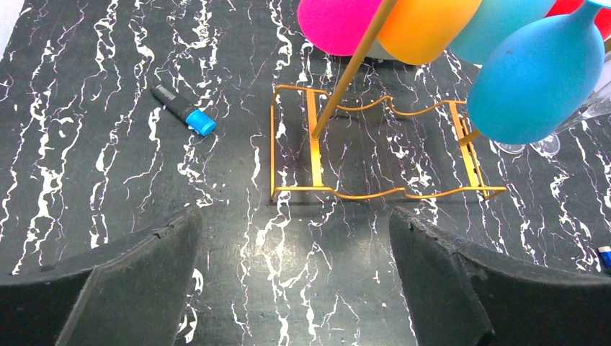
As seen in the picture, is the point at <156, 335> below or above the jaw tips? below
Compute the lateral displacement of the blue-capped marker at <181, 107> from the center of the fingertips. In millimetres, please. 162 millimetres to the left
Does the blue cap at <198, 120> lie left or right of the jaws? left
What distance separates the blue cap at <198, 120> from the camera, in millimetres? about 426 millimetres
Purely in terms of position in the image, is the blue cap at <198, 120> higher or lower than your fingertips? higher
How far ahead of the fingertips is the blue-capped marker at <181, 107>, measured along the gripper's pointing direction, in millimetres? about 265 millimetres
